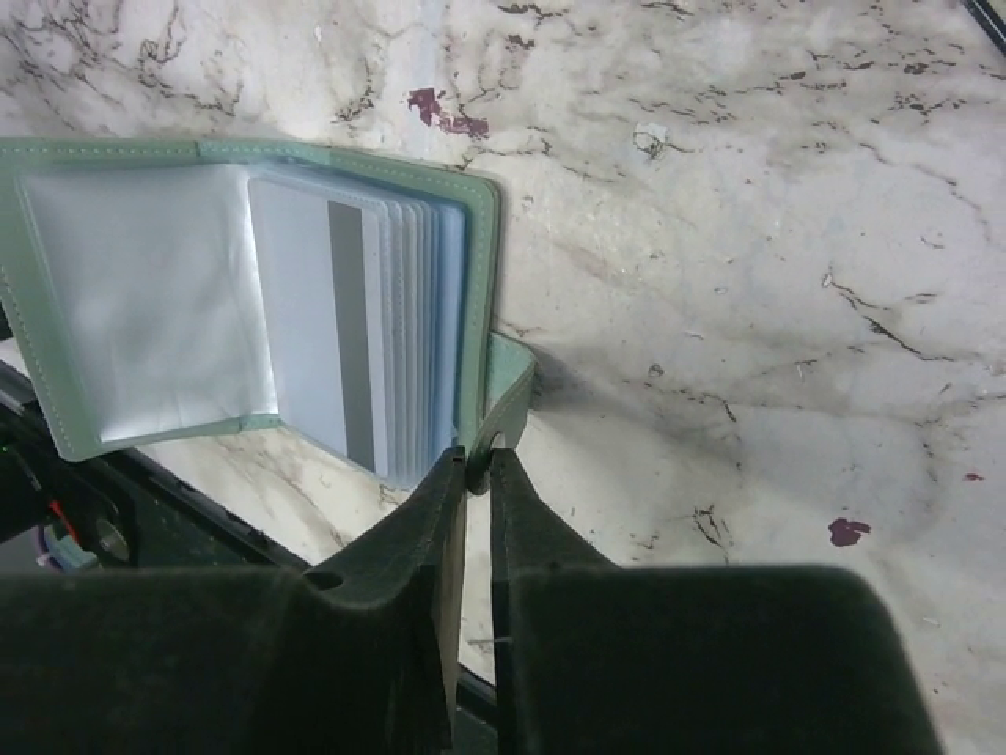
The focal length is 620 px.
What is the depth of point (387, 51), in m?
0.16
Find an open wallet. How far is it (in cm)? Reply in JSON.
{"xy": [143, 301], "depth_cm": 18.7}
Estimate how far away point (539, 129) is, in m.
0.15
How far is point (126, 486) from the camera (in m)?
0.36
